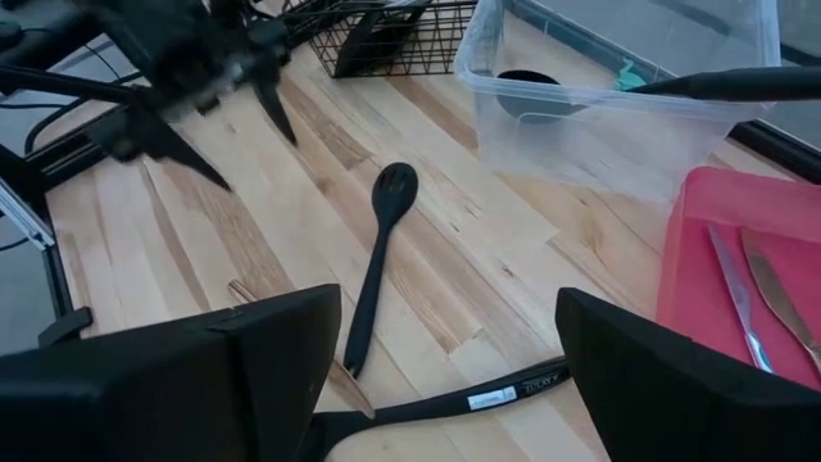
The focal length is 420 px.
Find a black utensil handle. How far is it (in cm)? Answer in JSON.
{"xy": [357, 345], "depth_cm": 40.9}
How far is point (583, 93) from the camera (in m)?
0.338
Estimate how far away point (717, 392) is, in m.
0.058
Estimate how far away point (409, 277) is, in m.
0.448
